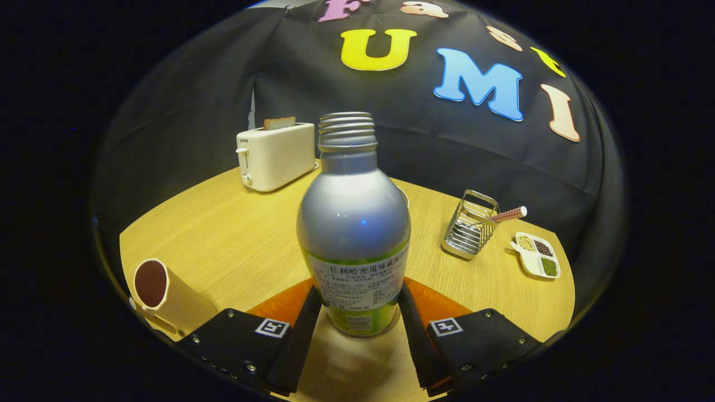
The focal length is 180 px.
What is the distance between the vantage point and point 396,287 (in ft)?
0.34

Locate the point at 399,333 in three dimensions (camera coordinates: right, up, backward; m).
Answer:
(0.040, -0.151, -0.146)

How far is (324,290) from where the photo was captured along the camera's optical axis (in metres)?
0.10

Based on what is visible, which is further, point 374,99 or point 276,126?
point 374,99

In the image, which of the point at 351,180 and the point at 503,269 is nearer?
the point at 351,180

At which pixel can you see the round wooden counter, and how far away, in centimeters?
[234, 245], 25.1 centimeters

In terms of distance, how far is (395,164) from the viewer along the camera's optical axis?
0.62 metres

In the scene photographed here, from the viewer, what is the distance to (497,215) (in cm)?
20.4

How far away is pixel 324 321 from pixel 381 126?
636mm

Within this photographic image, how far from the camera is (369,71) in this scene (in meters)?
0.48

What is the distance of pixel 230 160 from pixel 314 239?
110.0 centimetres

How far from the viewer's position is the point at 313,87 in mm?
603

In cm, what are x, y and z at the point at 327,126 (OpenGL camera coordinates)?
(-1.6, 4.3, -7.5)

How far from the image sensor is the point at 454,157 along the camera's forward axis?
50.9 centimetres

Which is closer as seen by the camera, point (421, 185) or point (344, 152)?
point (344, 152)

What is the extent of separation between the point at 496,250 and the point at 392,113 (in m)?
0.56

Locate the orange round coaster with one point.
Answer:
[433,301]

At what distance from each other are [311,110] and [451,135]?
1.890ft

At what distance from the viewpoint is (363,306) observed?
0.10 m
